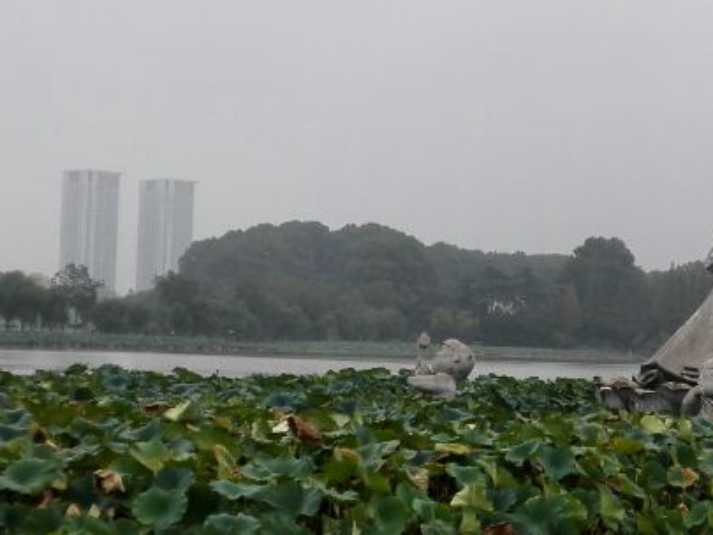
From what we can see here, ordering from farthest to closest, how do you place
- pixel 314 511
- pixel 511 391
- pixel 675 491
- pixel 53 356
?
1. pixel 53 356
2. pixel 511 391
3. pixel 675 491
4. pixel 314 511

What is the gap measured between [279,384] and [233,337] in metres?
30.1

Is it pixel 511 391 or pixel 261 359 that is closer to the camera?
pixel 511 391

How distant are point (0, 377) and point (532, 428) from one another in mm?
3930

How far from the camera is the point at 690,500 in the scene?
5.31 meters

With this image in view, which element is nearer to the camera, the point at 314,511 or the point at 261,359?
the point at 314,511

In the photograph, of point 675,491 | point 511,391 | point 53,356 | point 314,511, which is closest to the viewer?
point 314,511

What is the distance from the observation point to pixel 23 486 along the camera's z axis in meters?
4.47

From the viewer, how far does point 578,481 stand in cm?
526

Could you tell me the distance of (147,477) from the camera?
4648 millimetres

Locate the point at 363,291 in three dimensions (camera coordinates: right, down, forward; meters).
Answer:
(0.37, 0.84, 46.44)

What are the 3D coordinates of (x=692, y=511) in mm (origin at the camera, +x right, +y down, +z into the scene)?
(1338, 978, 5078)

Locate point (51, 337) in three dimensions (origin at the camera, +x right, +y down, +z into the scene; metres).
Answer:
(-8.21, 1.94, 38.44)

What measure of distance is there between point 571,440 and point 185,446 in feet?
5.64

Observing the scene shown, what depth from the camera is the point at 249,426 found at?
19.2 ft

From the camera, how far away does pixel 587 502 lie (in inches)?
199

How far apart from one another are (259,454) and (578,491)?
1.23 meters

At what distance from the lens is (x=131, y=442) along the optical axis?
4867 millimetres

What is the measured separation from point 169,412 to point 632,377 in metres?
5.19

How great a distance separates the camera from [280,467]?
462 centimetres

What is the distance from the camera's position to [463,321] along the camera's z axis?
1569 inches

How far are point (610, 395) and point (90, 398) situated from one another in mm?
4405

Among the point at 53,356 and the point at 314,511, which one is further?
the point at 53,356
